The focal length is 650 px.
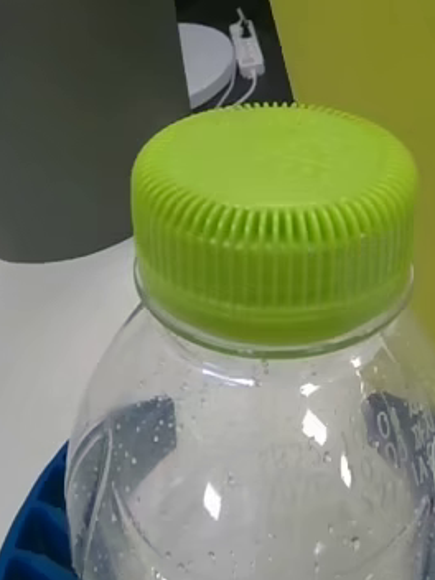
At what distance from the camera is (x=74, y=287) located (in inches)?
14.21

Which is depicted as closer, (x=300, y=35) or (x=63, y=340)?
(x=300, y=35)

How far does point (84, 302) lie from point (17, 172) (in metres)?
0.076

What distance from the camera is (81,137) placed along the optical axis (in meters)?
0.316

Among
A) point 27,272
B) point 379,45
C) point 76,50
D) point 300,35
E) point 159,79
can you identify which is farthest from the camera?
point 27,272

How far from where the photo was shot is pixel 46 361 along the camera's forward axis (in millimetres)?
330

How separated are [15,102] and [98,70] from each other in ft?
0.131

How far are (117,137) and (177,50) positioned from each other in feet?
0.218

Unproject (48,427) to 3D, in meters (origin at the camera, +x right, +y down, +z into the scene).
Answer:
(-0.074, 0.060, 0.303)

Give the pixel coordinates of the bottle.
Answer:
(272, 501)

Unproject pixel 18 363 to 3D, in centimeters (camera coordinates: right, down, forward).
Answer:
(-9.7, 3.5, 33.3)

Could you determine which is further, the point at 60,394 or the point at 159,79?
the point at 159,79

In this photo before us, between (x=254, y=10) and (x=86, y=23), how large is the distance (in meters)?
2.131

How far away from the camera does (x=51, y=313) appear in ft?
1.151

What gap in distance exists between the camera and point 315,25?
0.123 meters

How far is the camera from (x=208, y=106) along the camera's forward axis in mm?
1829

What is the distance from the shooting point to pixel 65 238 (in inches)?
14.28

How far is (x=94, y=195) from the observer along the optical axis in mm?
345
